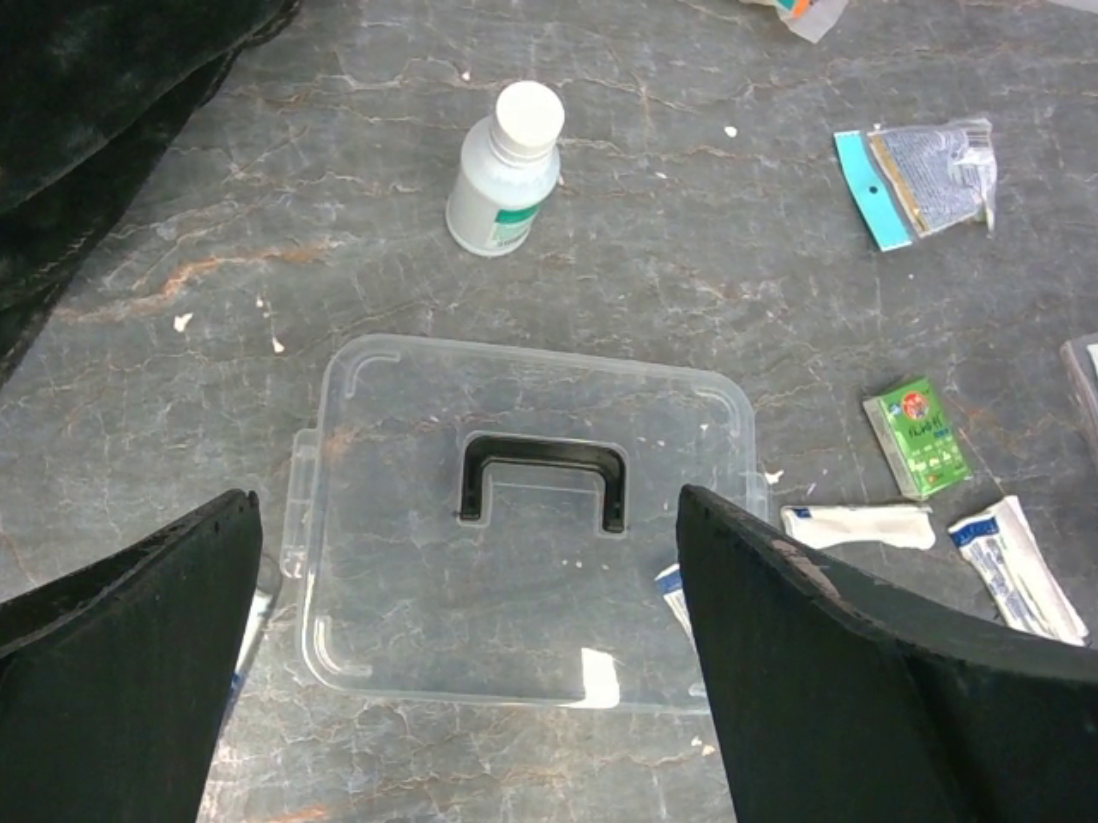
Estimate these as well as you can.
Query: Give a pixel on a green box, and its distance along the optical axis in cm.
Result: 917,432, 39 cm
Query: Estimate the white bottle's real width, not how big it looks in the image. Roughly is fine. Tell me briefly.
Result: Something like 5 cm.
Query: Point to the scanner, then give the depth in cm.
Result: I can't tell, because I don't see any scanner.
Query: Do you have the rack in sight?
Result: no
